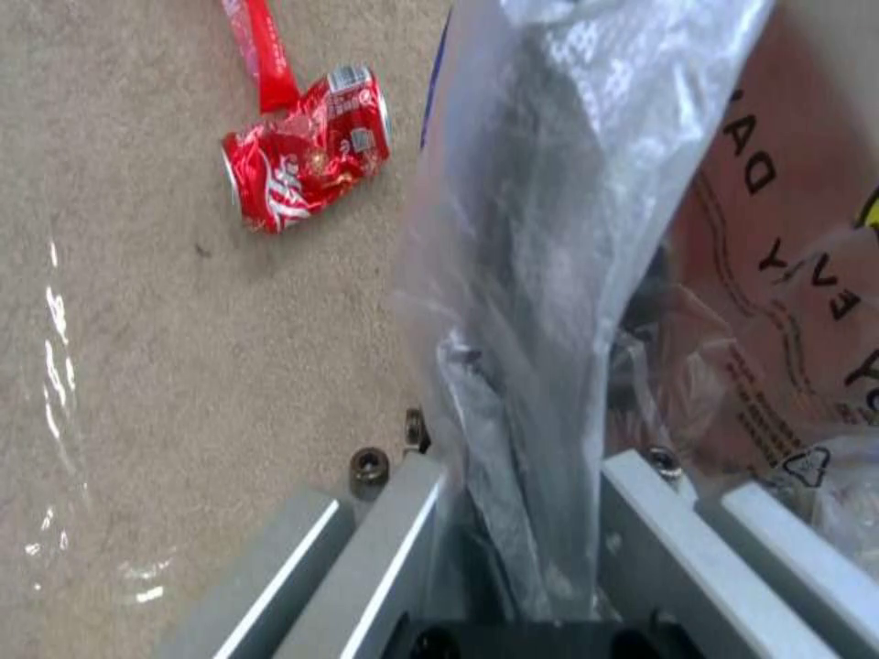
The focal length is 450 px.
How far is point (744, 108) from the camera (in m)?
0.143
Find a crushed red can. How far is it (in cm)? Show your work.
Pixel: (294, 163)
Endpoints: (233, 197), (385, 105)
Span in pixels = √((385 − 233)² + (197 − 105)²) = 178 px
Real span ≈ 12.9 cm
Depth = focal length × real span ÷ span in pixels = 450 × 12.9 ÷ 178 = 32.6 cm
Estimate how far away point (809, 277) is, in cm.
14.7
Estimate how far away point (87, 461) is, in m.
0.319
